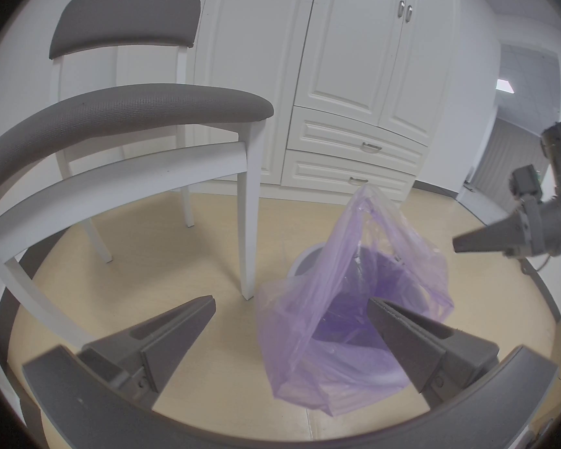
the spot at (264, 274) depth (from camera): 50.5 cm
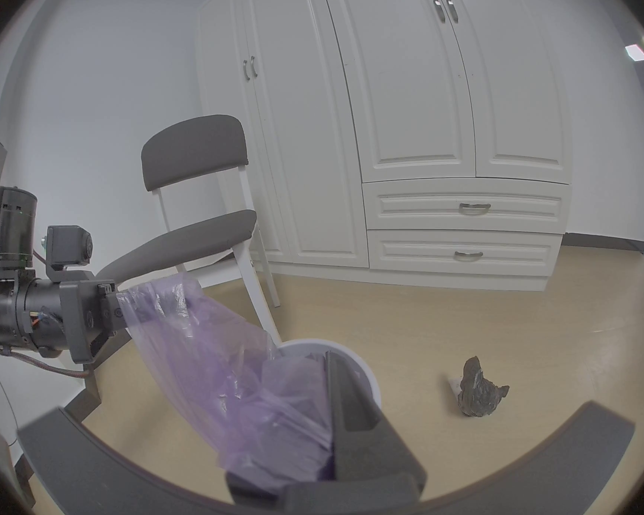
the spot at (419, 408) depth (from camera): 35.6 cm
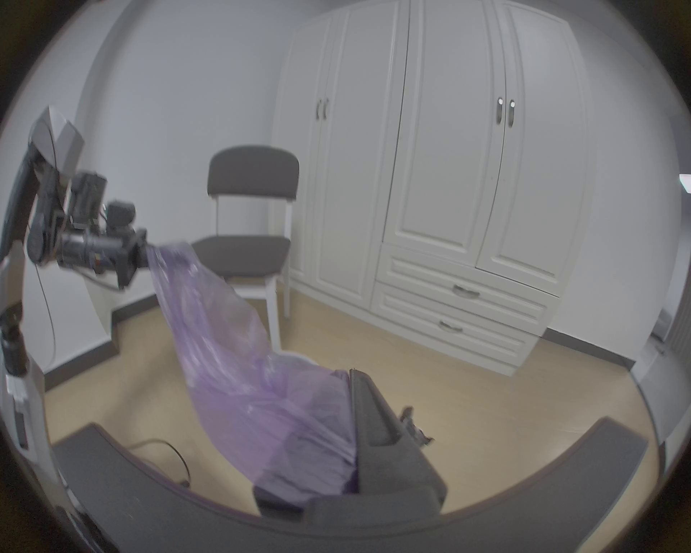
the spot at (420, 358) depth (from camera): 79.3 cm
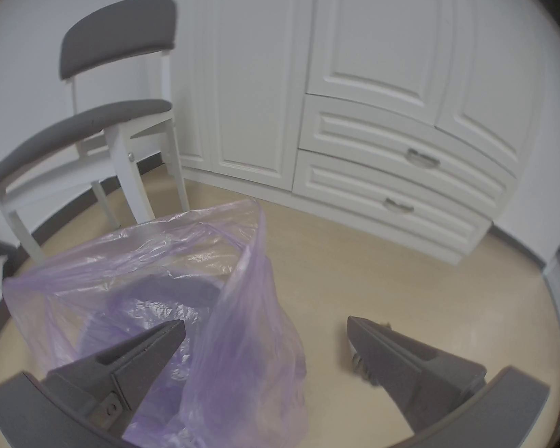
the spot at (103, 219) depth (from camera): 59.8 cm
